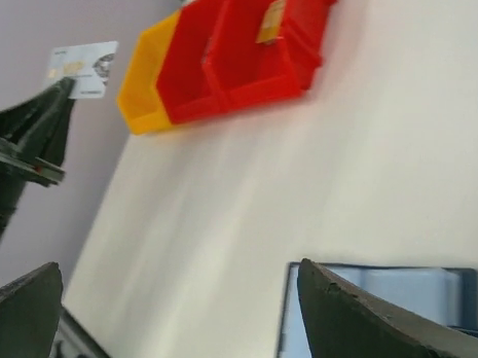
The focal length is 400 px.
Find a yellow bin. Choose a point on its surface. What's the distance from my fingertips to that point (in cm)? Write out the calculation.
Where the fingertips would meet: at (181, 270), depth ≈ 14.9 cm
Yellow bin: at (140, 103), depth ≈ 71.3 cm
Forward = object depth - fingertip depth = 71.3 - 14.9 = 56.4 cm
Right of the fingertips ≈ -8.6 cm
Down from the fingertips ≈ -21.8 cm
Straight-line distance = √(forward² + right² + down²) = √(56.4² + (-8.6)² + (-21.8)²) = 61.1 cm
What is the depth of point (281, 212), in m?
0.439
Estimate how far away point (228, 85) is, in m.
0.519
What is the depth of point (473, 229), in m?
0.294
